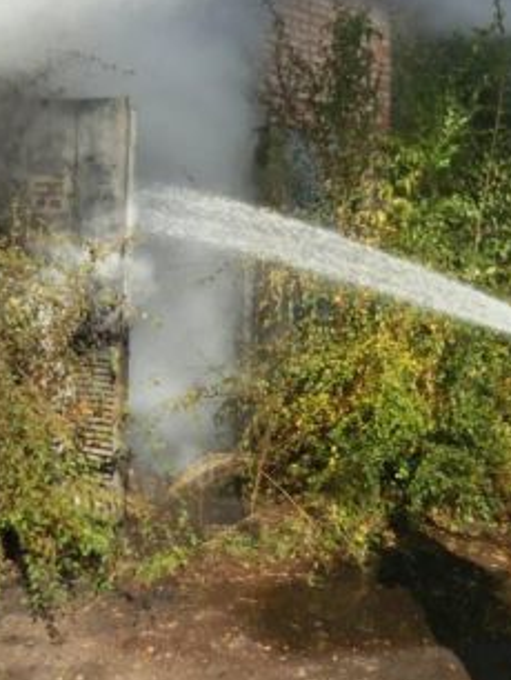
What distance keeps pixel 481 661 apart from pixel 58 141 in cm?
302

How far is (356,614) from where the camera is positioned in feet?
13.1

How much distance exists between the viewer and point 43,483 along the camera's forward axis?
393 centimetres

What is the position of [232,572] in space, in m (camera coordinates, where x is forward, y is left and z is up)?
(4.31, 0.10, -1.05)

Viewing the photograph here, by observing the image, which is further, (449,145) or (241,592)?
(449,145)

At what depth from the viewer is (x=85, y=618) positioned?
3.82 m

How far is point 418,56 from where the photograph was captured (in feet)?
24.2

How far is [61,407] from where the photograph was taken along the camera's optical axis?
407cm

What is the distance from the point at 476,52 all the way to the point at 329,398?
2.91 metres

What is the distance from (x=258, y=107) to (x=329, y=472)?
283cm

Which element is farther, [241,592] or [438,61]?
[438,61]

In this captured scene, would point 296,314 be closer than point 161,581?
No

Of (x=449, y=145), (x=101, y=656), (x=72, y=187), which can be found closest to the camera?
(x=101, y=656)

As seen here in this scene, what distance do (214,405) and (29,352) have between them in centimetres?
164

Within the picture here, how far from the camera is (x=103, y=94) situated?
532 cm

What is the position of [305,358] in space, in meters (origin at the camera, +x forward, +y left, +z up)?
(4.78, -0.26, -0.09)

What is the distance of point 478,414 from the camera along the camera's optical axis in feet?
15.9

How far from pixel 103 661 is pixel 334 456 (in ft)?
5.26

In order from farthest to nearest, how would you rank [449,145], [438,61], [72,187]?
[438,61]
[449,145]
[72,187]

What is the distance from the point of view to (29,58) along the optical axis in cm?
455

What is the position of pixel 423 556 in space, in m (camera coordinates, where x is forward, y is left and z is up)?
(4.60, -0.84, -1.07)

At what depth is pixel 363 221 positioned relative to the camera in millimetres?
5062

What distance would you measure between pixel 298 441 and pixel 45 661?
5.82ft
